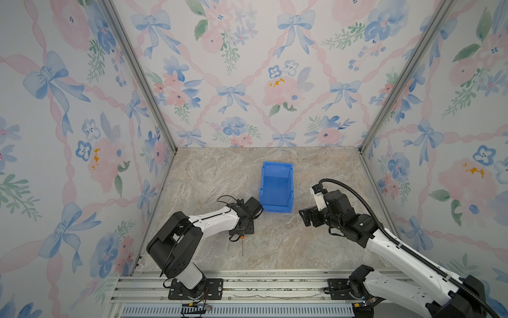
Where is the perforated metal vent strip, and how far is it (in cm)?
(167, 311), 71.5 cm
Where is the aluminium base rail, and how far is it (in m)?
(239, 286), 0.775 m
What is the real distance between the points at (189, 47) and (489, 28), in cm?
100.3
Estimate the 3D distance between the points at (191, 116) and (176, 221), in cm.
75.1
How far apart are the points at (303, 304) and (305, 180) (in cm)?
56.5
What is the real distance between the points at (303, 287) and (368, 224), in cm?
40.1
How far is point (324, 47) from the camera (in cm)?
82.6
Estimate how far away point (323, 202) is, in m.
0.628
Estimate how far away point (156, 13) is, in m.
0.733
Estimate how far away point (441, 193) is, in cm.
72.5
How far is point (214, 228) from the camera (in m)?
0.543
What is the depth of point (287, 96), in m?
0.997
